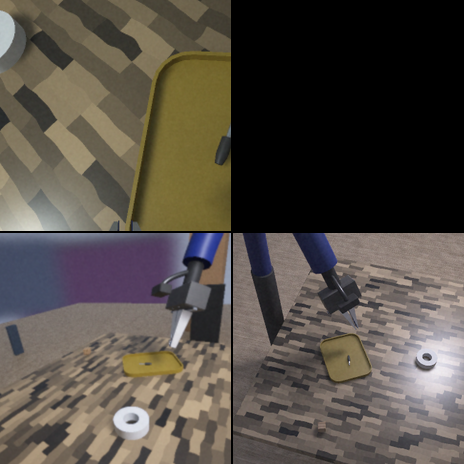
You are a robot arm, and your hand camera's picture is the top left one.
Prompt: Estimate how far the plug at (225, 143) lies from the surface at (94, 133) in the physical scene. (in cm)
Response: Looks like 11 cm.

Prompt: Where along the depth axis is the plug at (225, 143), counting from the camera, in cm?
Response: Approximately 19 cm.

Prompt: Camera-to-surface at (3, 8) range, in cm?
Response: Close to 32 cm.

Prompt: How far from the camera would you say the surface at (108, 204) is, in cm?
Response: About 21 cm.

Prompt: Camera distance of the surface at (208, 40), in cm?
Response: Roughly 23 cm.

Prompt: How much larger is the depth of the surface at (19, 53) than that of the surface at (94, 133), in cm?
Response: Approximately 5 cm.

